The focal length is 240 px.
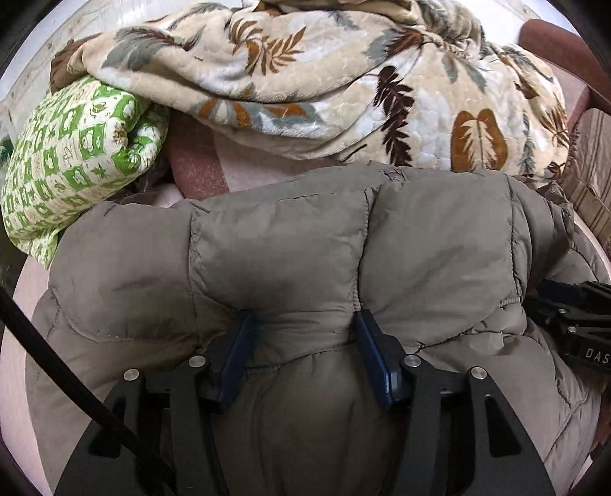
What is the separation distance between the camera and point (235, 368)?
8.3 centimetres

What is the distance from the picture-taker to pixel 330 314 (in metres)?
0.119

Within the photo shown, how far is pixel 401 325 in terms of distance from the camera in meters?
0.119

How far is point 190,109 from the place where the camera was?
0.193 metres

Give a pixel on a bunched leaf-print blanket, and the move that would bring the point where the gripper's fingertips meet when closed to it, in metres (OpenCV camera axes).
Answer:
(344, 76), offset (0.047, -0.245, 0.086)

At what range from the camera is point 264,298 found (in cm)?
12.1

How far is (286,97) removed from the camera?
21.6cm

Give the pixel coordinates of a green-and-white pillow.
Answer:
[76, 160]

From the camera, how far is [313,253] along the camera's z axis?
12.1 cm

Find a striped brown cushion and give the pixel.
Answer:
(592,172)

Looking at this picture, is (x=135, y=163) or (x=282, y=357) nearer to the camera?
(x=282, y=357)

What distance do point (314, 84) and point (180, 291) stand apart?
250 millimetres

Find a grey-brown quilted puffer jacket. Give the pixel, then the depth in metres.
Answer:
(286,244), 0.121 metres

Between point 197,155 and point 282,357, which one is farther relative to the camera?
point 197,155

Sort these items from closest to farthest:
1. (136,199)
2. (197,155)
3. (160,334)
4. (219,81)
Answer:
(160,334) → (219,81) → (197,155) → (136,199)

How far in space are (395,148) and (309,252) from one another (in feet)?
0.782

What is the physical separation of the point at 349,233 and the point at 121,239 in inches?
5.25

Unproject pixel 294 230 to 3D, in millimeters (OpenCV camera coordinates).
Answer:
(-5, -13, 123)

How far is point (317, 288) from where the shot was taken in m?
0.120

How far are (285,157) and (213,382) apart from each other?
25.8cm

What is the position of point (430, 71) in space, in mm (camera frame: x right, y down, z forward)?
(175, -254, 216)
